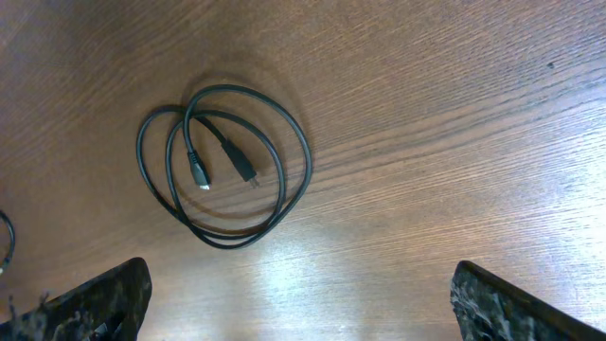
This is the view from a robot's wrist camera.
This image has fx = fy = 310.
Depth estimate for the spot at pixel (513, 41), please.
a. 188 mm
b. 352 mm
a. 188 mm

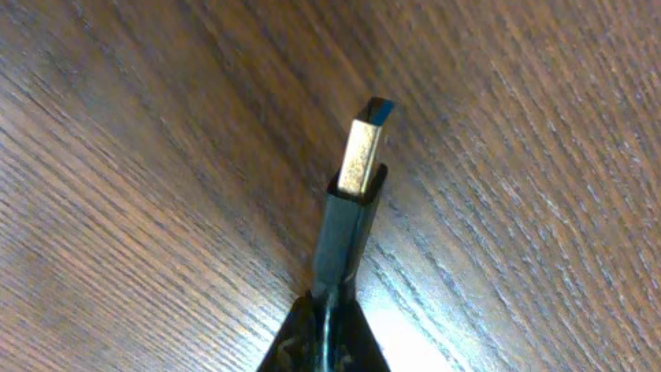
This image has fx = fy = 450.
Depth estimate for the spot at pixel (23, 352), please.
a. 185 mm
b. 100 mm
b. 100 mm

